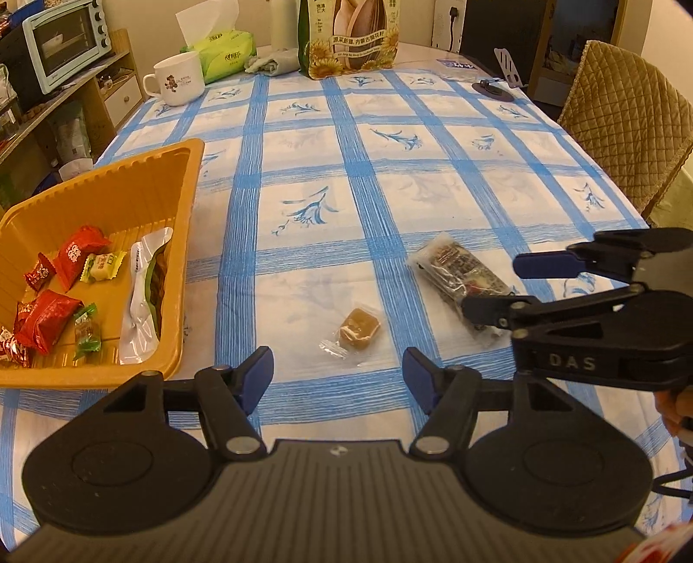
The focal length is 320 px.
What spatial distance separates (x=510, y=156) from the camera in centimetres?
35.2

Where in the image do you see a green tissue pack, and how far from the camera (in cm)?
[225, 51], 49.8 cm

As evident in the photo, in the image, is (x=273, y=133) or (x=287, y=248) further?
(x=273, y=133)

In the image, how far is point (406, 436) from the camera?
17.0 cm

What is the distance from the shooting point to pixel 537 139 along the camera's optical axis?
1.290 ft

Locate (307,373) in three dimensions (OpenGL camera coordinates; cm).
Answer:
(-1.9, -6.3, -19.5)

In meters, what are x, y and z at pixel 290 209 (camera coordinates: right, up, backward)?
(-0.043, 0.058, -0.285)

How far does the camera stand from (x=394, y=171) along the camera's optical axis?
1.055 ft

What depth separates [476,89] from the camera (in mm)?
500

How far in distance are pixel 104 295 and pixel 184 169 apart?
132 mm

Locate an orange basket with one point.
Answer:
(130, 165)

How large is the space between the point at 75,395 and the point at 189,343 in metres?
0.11

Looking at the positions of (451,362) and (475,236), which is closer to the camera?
(451,362)

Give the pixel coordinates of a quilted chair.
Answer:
(629, 130)

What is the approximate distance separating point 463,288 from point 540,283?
0.09 m

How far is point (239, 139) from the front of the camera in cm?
36.6

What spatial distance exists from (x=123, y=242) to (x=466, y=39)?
105.0 centimetres

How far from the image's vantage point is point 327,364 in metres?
0.20

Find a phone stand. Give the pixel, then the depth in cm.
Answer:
(494, 90), 50.1 cm

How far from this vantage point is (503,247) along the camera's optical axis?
25.8 cm

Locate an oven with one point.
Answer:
(65, 38)

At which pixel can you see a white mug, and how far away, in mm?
(179, 79), 418 mm

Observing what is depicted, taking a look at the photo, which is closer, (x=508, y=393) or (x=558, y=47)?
(x=508, y=393)
